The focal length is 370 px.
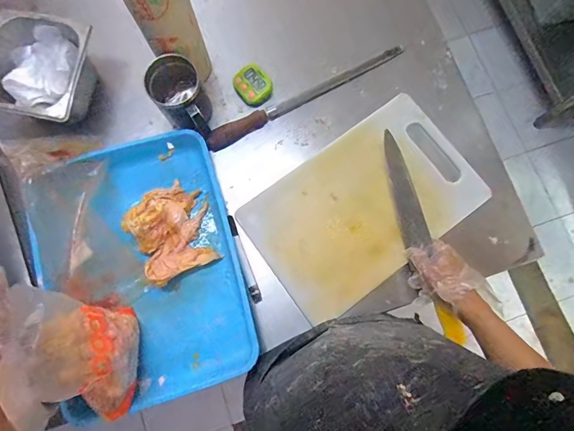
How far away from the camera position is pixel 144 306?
1.968 feet

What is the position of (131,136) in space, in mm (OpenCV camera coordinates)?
(-320, -162, 754)

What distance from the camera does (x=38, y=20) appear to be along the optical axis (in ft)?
2.063

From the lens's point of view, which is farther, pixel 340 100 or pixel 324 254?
pixel 340 100

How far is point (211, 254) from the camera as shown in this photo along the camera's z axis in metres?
0.603

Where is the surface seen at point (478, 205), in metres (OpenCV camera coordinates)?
(0.337, -0.017, 0.648)

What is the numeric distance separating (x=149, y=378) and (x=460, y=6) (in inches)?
75.39

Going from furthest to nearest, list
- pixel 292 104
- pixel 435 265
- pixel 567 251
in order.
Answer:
pixel 567 251
pixel 292 104
pixel 435 265

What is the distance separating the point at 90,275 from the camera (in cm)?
59.9

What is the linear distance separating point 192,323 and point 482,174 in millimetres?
576

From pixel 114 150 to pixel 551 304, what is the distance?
1.594 m

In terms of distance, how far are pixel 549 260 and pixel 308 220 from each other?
1274mm

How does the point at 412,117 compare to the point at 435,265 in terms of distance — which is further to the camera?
the point at 412,117

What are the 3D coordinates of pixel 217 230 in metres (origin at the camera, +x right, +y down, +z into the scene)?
(-0.119, 0.026, 0.627)

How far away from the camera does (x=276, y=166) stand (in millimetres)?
662

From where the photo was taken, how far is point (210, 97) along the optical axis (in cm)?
69.5

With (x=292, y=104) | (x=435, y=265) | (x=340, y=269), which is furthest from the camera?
(x=292, y=104)

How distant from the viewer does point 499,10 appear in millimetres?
1569

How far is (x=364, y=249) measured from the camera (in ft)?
2.089

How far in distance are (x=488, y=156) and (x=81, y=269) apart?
29.41 inches

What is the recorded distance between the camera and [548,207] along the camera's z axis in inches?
59.68

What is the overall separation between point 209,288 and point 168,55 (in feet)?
1.236

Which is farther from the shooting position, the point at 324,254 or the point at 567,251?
the point at 567,251
